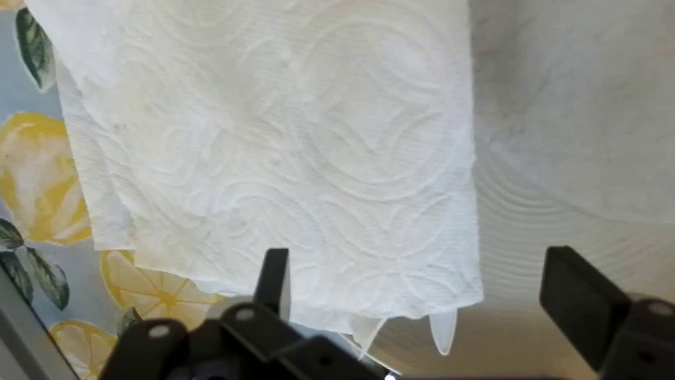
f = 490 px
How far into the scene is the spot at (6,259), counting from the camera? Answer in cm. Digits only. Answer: 29.1
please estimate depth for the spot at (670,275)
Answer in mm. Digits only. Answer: 182
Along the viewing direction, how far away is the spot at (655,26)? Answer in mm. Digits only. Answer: 152
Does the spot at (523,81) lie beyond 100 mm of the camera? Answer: yes
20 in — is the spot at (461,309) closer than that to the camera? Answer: yes
